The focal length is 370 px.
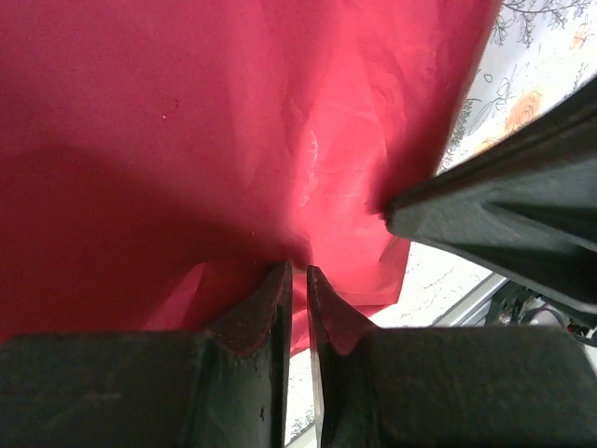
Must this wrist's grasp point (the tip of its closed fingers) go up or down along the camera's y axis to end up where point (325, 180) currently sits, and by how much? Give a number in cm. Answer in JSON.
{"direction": "up", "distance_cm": 3.5}

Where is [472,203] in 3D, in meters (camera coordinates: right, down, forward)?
(0.061, -0.007, 0.124)

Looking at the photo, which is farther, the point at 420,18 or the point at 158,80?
the point at 420,18

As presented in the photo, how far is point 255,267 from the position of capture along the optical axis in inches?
5.36

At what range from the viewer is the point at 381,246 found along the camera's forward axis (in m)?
0.17

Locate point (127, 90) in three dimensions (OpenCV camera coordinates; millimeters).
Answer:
(-39, -32, 85)

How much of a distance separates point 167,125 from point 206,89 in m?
0.01

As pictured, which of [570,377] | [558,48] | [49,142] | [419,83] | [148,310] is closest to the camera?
[570,377]

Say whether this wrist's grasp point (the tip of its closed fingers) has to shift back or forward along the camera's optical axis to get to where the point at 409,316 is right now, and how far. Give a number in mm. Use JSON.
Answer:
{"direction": "forward", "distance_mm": 105}

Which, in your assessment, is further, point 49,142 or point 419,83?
point 419,83

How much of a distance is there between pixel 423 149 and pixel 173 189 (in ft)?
0.35

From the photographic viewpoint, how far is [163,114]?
9.3 centimetres

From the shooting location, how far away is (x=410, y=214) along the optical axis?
137mm

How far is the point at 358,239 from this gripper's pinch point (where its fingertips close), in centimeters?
3.1

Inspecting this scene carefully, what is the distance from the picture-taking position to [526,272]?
132mm

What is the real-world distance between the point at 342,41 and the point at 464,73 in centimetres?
6.6

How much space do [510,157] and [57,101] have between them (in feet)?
0.44

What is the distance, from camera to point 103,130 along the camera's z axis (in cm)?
8.6

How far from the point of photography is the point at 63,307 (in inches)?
3.90

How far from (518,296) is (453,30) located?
0.32 meters

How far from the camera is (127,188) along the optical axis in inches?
3.73

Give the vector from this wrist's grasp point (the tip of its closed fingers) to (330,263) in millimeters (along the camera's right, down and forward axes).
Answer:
(14, -2, 10)

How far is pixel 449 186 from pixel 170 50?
10.1 centimetres

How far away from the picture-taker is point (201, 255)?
0.390 feet

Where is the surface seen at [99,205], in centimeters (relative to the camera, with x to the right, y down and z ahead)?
(-5.0, -0.5, 9.2)

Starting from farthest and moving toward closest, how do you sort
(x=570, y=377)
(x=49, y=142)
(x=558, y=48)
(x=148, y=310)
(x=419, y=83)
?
(x=558, y=48)
(x=419, y=83)
(x=148, y=310)
(x=49, y=142)
(x=570, y=377)

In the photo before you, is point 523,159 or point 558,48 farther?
point 558,48
